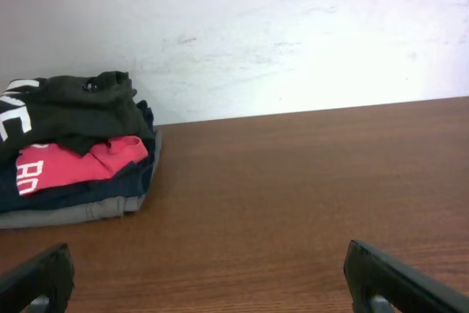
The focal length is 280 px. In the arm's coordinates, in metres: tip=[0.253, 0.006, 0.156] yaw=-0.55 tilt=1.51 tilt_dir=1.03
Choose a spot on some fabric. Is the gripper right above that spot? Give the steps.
Fabric: at (52, 166)
Spot straight below the gripper: below the picture
Offset right in the picture ~ -0.212 m
Offset up in the picture ~ 0.240 m
Picture right, in the arm's axes = (cos(yaw), sin(yaw)) = (cos(-0.55), sin(-0.55)) = (0.853, -0.523)
Picture up, in the arm's axes = (-sin(yaw), cos(yaw)) = (0.523, 0.853)
Move = offset right * picture right + offset up * picture up = -0.212 * (0.853, -0.523) + 0.240 * (0.523, 0.853) = (-0.055, 0.316) m
New position = tip + move = (0.253, 0.006) + (-0.055, 0.316) = (0.198, 0.322) m
Length of the move = sqrt((-0.055)**2 + 0.316**2) = 0.321 m
Lined up (within 0.02 m)? 0.321 >= 0.02, so no
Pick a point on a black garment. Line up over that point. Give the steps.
Black garment: at (69, 111)
Spot straight below the gripper: below the picture
Offset right in the picture ~ -0.195 m
Offset up in the picture ~ 0.292 m
Picture right, in the arm's axes = (cos(yaw), sin(yaw)) = (cos(-0.55), sin(-0.55)) = (0.853, -0.523)
Picture up, in the arm's axes = (-sin(yaw), cos(yaw)) = (0.523, 0.853)
Move = offset right * picture right + offset up * picture up = -0.195 * (0.853, -0.523) + 0.292 * (0.523, 0.853) = (-0.014, 0.351) m
New position = tip + move = (0.253, 0.006) + (-0.014, 0.351) = (0.239, 0.357) m
Length of the move = sqrt((-0.014)**2 + 0.351**2) = 0.351 m
Lined up to begin with (within 0.02 m)? 0.351 >= 0.02, so no
